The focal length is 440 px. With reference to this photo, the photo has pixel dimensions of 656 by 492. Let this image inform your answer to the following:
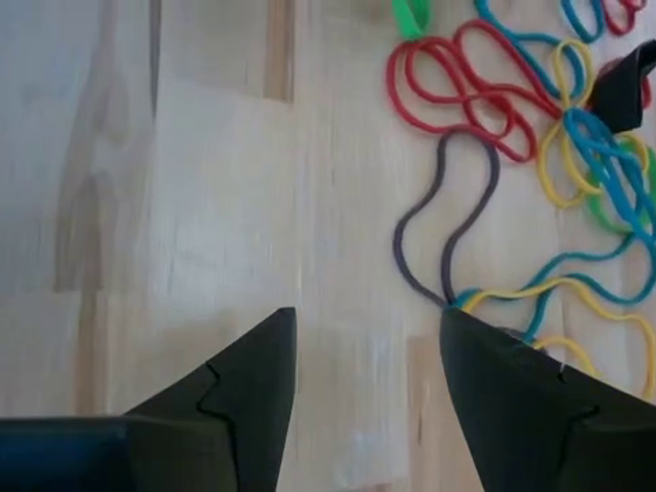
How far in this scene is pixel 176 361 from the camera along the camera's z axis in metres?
0.12

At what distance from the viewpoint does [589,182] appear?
0.688 feet

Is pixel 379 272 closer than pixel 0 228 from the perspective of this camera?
No

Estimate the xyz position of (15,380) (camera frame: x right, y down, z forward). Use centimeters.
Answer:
(-7.7, 3.3, 10.8)

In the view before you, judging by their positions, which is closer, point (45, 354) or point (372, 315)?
point (45, 354)

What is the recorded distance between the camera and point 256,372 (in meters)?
0.07

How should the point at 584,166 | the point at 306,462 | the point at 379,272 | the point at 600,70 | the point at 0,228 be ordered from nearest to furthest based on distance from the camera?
1. the point at 0,228
2. the point at 306,462
3. the point at 379,272
4. the point at 584,166
5. the point at 600,70

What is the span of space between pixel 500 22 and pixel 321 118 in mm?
112

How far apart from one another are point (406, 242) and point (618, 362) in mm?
134

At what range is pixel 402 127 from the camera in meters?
0.17

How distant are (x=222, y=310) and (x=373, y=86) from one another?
0.326 ft

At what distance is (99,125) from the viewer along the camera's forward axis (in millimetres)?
123

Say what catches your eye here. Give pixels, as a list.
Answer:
- dark band [443, 220]

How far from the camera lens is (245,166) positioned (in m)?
0.14

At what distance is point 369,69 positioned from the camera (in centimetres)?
16.7

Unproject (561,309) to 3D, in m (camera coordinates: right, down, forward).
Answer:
(0.105, 0.029, 0.197)

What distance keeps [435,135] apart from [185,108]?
0.10 metres

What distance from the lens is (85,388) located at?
0.11m
